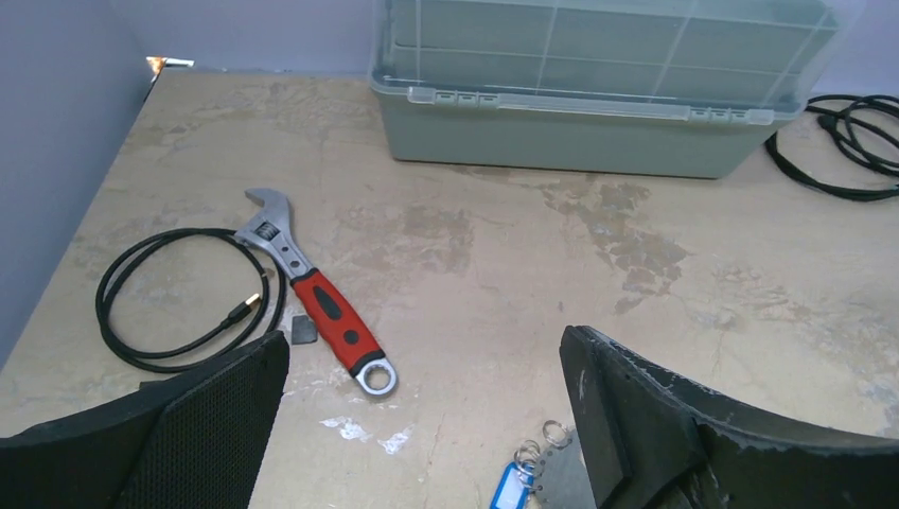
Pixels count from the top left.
Is the red-handled wrench @ (313, 291) positioned less than 66 centimetres from the arm's fingertips? Yes or no?

Yes

